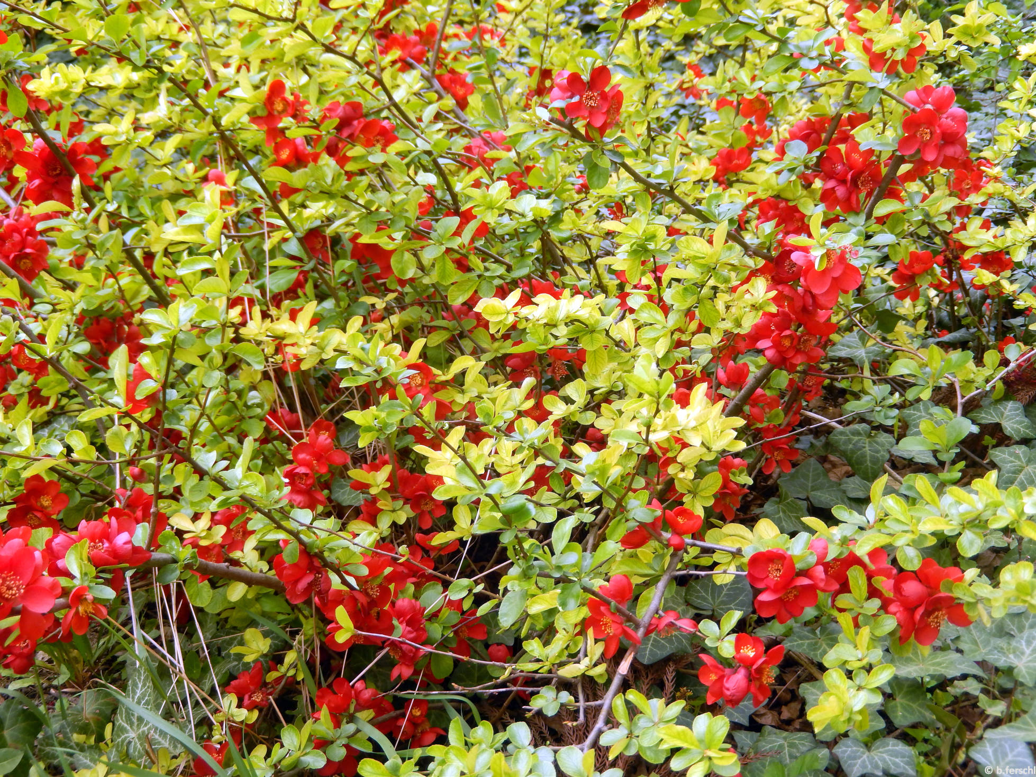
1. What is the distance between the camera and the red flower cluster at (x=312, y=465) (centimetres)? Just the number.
69.5
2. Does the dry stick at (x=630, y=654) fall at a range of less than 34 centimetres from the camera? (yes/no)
no
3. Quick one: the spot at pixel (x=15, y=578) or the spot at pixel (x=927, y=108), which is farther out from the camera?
spot at pixel (x=927, y=108)
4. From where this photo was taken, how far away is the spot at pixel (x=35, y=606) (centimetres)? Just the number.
53.4
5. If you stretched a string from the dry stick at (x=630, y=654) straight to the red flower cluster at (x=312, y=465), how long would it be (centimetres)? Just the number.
27.0
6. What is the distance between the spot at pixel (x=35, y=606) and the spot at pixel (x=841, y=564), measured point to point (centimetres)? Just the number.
47.2
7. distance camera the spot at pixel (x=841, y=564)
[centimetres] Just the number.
56.4
